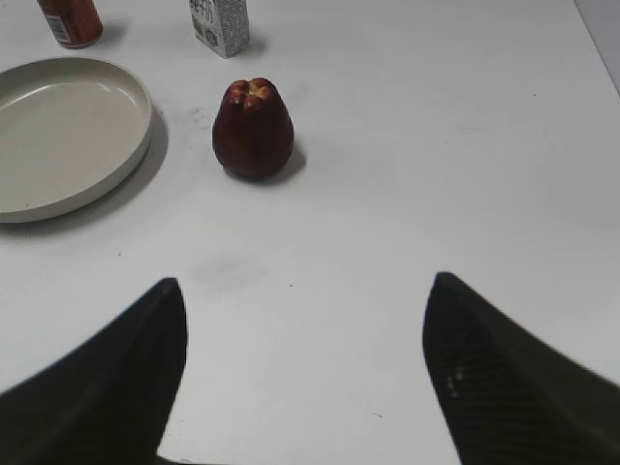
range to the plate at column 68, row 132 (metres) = 0.464
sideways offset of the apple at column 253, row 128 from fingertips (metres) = left 0.038
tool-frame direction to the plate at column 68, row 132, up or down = down
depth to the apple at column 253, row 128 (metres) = 0.381
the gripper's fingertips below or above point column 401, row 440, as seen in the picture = above
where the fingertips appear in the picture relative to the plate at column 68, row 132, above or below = below
